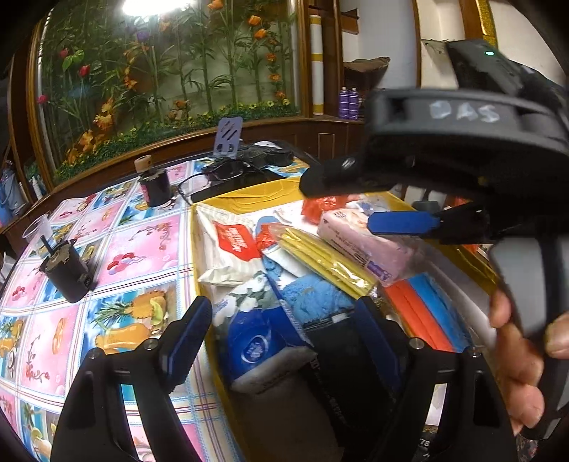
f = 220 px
The surface at (215, 188) lies at a distance from the pink tissue pack at (359, 241) of about 0.282 metres.
distance from the yellow pack at (320, 261) to the colourful patterned cloth at (135, 256) is roughly 0.237 metres
The estimated depth of the yellow-rimmed box at (248, 194) from the camera is 0.272 metres.
The camera sees the blue towel at (313, 294) at a depth of 0.150 metres.
Of the colourful patterned cloth at (135, 256) and the yellow pack at (320, 261), the one sitting further away is the colourful patterned cloth.
